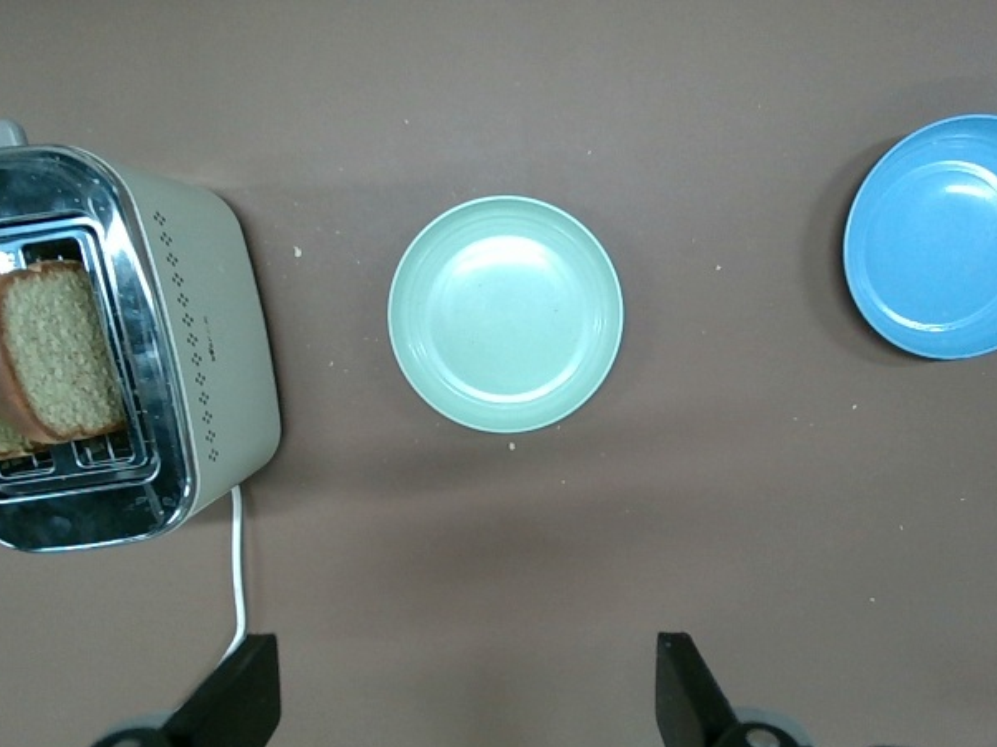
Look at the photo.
(1) Say the toaster is blown rightward. Does it drift toward the edge or the middle of the image?
Solution: The middle.
(2) Scanning the camera image from right to left, does the toaster show up earlier than the gripper?
Solution: No.
